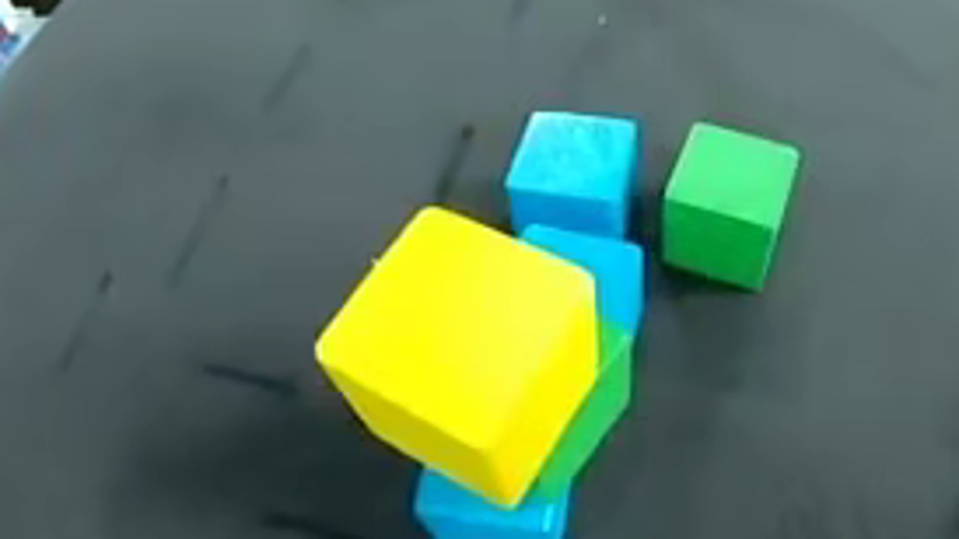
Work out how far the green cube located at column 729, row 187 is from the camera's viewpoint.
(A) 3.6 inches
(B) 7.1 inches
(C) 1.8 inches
B
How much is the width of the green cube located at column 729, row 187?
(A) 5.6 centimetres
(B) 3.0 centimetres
B
